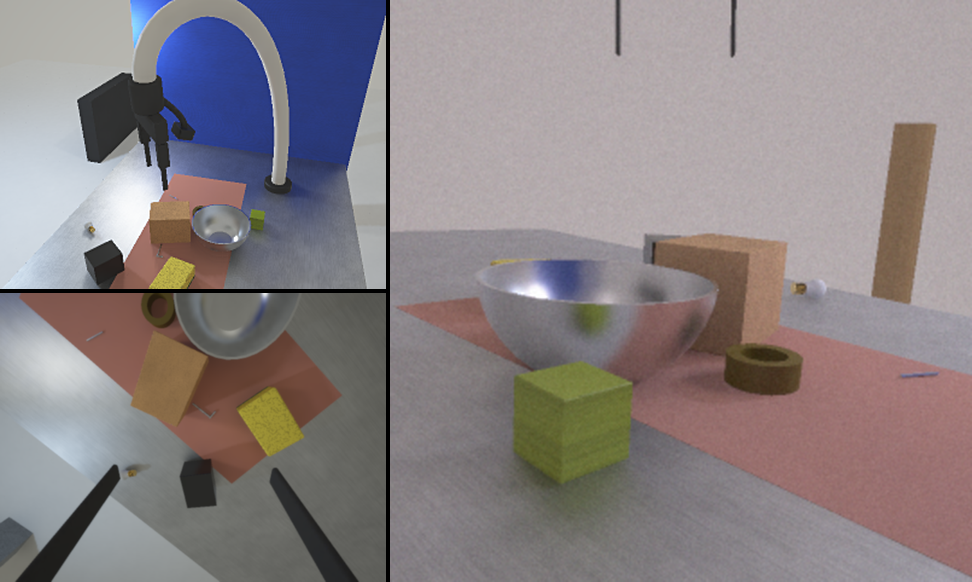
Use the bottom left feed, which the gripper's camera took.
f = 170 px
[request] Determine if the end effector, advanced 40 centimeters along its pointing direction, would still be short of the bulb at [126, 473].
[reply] no
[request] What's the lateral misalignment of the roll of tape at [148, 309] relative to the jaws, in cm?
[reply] Roughly 7.8 centimeters to the left.
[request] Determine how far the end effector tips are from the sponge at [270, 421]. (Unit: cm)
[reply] 22.2 centimeters in a straight line.
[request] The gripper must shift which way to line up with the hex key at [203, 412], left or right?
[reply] That's right.
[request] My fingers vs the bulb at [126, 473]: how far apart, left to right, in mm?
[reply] About 150 millimeters to the left.
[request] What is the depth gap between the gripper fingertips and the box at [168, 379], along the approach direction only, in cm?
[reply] 15.6 centimeters.
